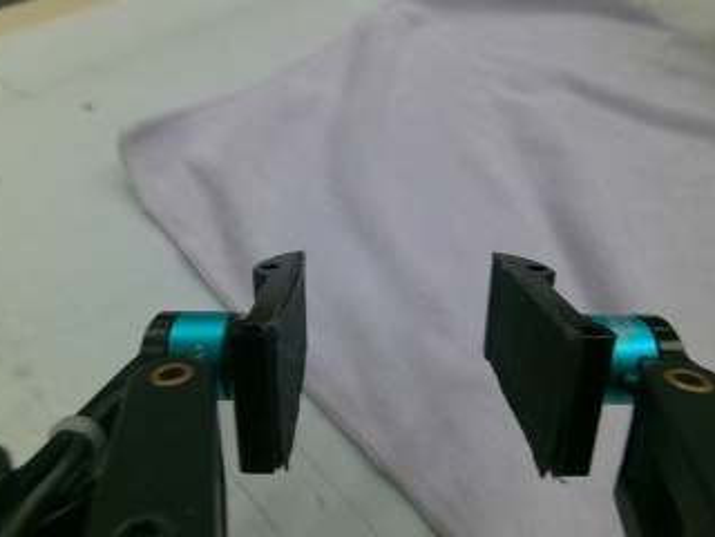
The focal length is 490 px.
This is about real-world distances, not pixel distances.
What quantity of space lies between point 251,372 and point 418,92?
22.7 centimetres

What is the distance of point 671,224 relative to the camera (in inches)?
8.50

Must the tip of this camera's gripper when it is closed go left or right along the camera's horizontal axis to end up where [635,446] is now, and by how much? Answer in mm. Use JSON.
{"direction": "right", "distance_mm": 33}

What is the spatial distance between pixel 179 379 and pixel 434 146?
0.643 feet

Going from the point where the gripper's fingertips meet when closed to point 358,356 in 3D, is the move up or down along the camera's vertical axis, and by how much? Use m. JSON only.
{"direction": "down", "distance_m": 0.023}

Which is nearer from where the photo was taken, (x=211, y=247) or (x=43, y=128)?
(x=211, y=247)

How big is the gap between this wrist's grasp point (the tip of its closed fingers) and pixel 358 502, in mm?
67

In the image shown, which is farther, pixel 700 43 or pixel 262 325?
pixel 700 43

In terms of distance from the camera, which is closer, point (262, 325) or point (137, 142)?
point (262, 325)

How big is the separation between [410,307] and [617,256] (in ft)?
0.303

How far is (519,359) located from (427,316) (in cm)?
9.0

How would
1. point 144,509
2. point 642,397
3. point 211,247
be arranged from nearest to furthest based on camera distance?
point 144,509 → point 642,397 → point 211,247

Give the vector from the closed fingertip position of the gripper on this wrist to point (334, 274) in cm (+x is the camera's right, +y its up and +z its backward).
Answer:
(-1.7, 0.5, -7.4)

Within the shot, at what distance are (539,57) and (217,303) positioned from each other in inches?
9.80

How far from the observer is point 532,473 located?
148 millimetres

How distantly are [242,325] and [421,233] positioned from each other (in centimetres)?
13.7

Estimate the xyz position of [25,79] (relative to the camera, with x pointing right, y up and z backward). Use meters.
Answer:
(-0.173, 0.098, -0.248)

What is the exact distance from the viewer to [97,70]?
0.257 m

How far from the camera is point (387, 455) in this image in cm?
14.9

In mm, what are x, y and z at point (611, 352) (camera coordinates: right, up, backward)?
(37, -12, -71)

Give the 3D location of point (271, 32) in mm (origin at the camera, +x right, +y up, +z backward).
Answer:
(-52, 143, -293)

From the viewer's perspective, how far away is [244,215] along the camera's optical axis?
0.666 feet

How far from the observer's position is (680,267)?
20.0 centimetres

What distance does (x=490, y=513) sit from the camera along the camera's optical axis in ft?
0.462

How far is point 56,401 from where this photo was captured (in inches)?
5.94

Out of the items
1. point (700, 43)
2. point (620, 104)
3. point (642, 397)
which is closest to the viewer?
point (642, 397)

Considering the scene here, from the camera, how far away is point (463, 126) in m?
0.250
